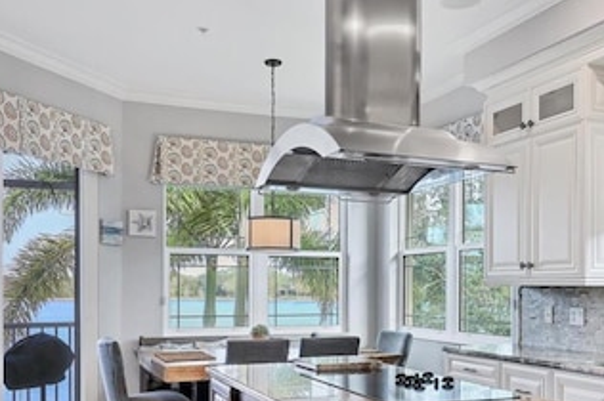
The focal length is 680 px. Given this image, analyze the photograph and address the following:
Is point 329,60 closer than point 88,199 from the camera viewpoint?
Yes

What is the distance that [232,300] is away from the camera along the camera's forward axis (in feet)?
20.8

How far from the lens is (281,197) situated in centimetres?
654

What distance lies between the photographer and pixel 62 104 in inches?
211

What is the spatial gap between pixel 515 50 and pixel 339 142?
7.37 ft

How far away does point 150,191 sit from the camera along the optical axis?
6040 millimetres

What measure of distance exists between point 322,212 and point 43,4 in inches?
130

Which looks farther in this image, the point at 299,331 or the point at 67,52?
the point at 299,331

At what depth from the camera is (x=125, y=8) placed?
4.34 m

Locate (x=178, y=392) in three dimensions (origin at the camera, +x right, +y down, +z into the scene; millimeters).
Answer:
(-946, 1479, 5141)

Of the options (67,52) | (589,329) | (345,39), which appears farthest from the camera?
(67,52)

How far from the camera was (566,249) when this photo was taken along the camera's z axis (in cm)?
373

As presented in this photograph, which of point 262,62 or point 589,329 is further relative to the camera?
point 262,62

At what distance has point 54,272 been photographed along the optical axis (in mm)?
5304

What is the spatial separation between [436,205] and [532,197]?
78.7 inches

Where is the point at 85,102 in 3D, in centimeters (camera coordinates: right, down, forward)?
(-173, -77, 561)

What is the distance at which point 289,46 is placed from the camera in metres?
4.98

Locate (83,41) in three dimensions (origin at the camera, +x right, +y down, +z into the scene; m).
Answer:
(-1.52, -1.10, 4.92)

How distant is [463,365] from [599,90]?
5.78 feet

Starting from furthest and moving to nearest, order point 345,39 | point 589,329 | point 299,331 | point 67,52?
1. point 299,331
2. point 67,52
3. point 589,329
4. point 345,39

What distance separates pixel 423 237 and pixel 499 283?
1896 millimetres

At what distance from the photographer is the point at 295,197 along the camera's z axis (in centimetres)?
670

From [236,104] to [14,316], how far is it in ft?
8.84
